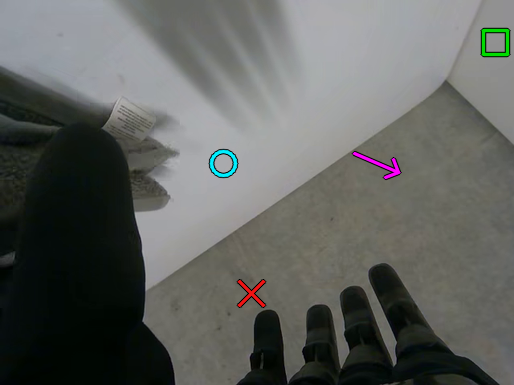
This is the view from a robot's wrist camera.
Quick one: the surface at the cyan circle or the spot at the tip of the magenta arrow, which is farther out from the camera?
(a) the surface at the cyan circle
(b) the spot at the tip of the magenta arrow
(b) the spot at the tip of the magenta arrow
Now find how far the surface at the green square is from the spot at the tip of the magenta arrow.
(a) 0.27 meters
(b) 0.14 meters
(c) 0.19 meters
(a) 0.27 meters
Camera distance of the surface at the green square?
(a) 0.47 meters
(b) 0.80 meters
(a) 0.47 meters
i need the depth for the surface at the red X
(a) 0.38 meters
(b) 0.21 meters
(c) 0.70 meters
(c) 0.70 meters
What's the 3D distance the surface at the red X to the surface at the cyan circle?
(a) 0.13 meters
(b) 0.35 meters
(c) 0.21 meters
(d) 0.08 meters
(b) 0.35 meters
